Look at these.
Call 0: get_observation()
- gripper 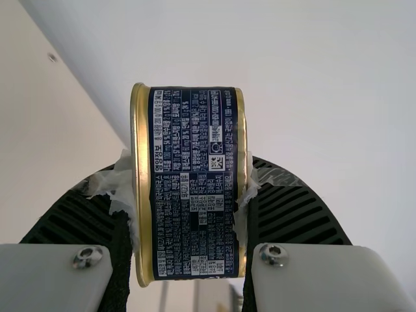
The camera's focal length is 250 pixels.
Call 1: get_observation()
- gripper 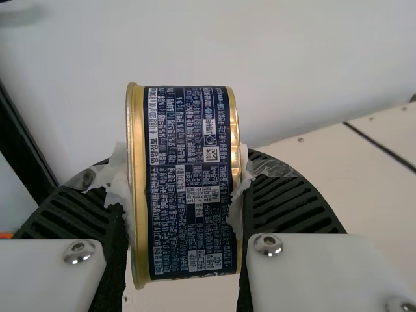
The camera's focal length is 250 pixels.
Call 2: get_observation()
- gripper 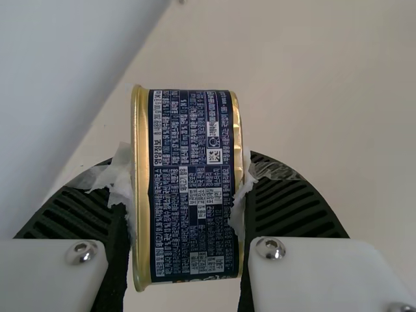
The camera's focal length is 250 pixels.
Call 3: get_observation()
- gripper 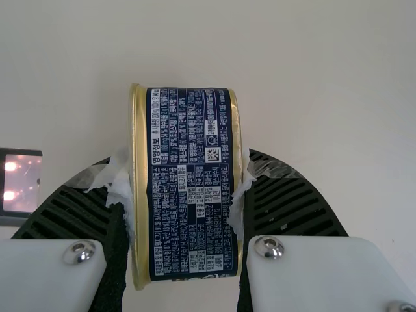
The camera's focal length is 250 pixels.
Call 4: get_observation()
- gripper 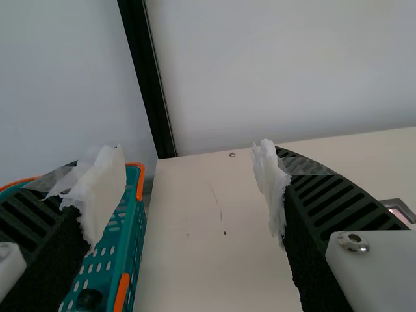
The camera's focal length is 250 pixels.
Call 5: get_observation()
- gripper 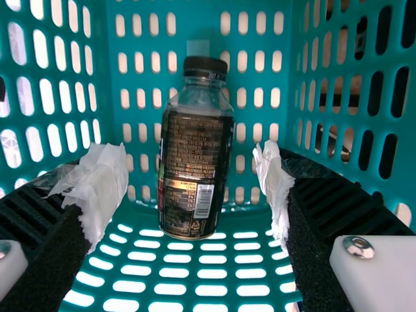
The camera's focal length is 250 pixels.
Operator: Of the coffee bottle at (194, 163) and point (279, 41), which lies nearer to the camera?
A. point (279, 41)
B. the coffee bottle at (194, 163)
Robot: B
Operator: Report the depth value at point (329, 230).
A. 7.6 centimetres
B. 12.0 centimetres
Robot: A
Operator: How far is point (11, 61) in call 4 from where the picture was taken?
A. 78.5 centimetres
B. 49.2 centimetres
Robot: B
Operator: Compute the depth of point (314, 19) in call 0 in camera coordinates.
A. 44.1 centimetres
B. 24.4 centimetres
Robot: A
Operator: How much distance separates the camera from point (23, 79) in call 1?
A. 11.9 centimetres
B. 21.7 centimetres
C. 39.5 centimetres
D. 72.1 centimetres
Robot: C
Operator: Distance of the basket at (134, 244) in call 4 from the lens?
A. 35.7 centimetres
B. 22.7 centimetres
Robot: A
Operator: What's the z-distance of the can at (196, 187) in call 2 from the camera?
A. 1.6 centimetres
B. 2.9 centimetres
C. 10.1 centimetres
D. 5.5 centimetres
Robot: C
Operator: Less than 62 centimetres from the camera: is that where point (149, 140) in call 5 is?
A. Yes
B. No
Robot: A
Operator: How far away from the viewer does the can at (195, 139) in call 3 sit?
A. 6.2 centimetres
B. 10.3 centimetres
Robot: B
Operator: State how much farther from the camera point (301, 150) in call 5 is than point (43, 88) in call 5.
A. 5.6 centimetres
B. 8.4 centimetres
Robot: A
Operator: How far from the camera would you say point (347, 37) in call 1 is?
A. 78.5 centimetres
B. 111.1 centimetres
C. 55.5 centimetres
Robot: C
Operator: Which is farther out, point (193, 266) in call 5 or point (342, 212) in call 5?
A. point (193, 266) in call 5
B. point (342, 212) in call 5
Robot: A
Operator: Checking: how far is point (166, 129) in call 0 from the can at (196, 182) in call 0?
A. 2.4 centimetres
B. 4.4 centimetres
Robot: A
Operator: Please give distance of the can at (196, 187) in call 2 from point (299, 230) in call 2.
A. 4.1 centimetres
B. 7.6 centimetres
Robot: A
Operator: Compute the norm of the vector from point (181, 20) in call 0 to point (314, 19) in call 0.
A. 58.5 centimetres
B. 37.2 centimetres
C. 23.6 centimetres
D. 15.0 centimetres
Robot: C
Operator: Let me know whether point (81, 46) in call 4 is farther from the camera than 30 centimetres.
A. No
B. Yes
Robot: B
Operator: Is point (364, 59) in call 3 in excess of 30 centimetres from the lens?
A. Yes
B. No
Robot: B
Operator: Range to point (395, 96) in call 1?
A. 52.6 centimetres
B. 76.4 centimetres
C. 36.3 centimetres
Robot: B
